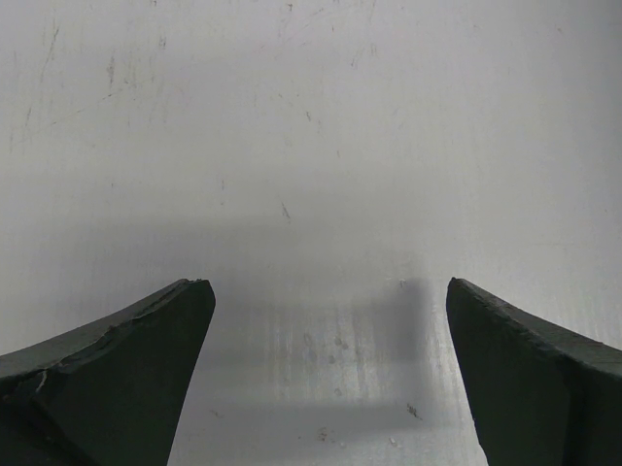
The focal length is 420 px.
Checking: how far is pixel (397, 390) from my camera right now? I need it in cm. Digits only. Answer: 16.4
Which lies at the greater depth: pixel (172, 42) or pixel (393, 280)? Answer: pixel (172, 42)
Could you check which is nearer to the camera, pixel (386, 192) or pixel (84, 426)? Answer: pixel (84, 426)
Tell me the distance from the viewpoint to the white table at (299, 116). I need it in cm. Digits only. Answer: 20.4
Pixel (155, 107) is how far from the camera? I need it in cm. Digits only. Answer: 20.3
